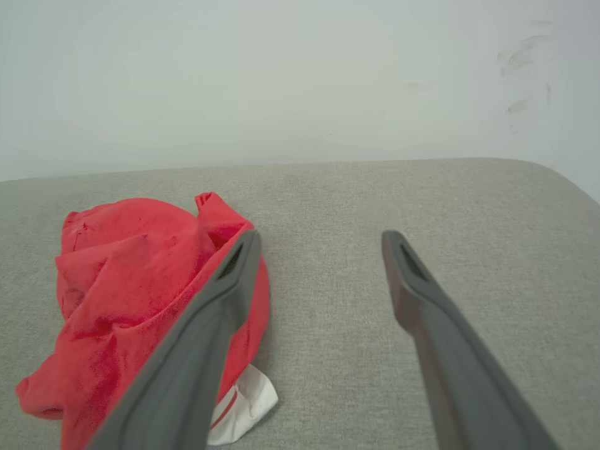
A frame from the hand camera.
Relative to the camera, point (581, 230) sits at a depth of 307 mm.
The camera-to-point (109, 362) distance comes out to 171 mm.
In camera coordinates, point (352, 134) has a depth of 625 mm.
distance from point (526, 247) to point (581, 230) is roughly 82 mm
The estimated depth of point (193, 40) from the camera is 548 mm.
